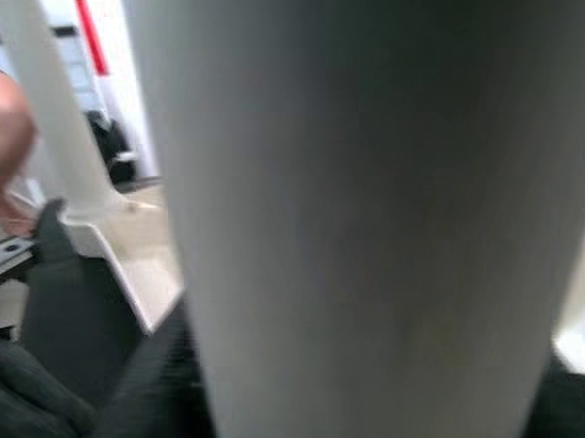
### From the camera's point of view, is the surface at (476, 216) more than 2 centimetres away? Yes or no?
yes

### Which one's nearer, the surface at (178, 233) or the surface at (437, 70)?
the surface at (437, 70)

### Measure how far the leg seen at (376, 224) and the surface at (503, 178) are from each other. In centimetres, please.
1.5 centimetres

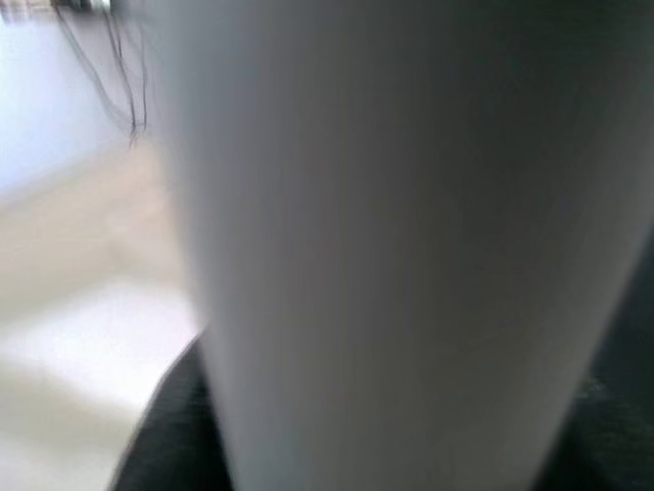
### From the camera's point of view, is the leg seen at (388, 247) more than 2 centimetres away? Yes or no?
yes

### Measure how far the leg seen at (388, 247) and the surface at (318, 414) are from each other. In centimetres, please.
2.9 centimetres

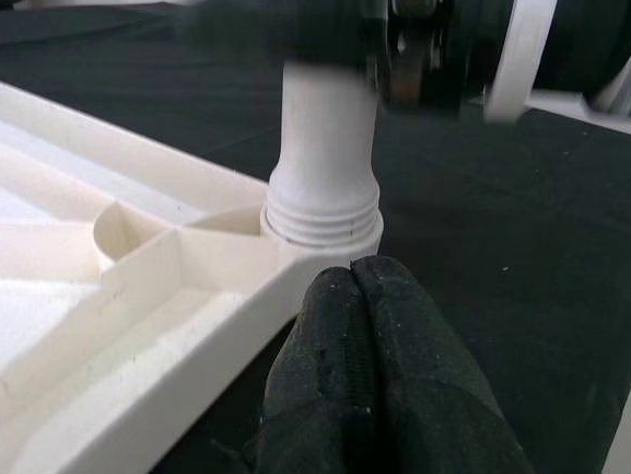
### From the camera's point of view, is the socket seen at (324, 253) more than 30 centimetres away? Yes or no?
no

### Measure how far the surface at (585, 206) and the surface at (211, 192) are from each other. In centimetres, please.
27.2 centimetres

